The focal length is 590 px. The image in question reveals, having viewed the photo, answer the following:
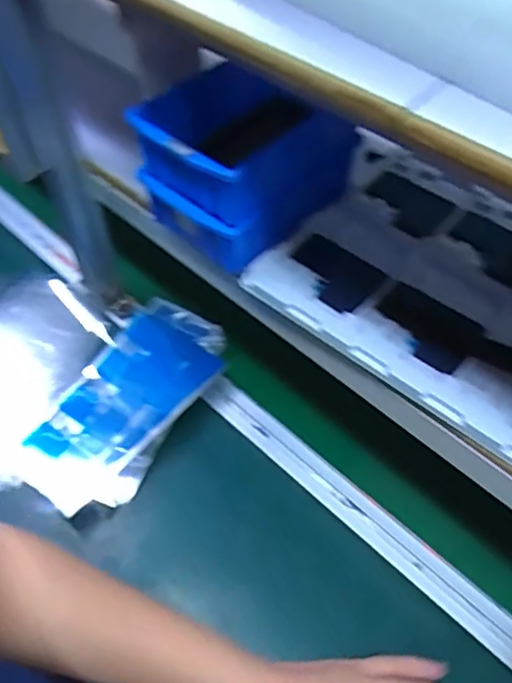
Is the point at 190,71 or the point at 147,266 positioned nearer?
the point at 190,71

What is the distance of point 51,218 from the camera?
0.904 meters

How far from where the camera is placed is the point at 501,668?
0.572m

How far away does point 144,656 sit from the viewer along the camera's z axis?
38.5cm

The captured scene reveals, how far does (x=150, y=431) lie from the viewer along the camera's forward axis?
2.254 feet

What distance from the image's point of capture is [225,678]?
400mm

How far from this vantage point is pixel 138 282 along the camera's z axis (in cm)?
82.5

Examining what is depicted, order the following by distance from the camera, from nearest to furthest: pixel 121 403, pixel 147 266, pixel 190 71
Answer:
pixel 190 71, pixel 121 403, pixel 147 266

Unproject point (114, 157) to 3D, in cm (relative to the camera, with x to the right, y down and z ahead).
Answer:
(-18.3, -24.0, 76.3)

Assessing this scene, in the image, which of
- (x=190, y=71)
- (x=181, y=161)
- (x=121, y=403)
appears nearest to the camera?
(x=181, y=161)

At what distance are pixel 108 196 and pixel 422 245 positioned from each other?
0.362 metres

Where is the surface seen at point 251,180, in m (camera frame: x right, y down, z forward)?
(-0.004, -0.138, 0.504)

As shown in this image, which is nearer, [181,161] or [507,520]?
[181,161]

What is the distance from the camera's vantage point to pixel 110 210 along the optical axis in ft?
2.337

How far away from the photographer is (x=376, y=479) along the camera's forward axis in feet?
2.694

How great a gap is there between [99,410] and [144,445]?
0.237ft

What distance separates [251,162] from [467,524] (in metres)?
0.550

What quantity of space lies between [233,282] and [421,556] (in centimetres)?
35.7

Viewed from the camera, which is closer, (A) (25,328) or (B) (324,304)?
(B) (324,304)

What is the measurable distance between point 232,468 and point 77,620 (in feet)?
1.103

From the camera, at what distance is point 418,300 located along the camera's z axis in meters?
0.533

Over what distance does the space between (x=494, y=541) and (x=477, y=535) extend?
0.020m

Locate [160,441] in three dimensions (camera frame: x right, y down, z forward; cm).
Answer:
(-11.1, 11.6, 69.0)
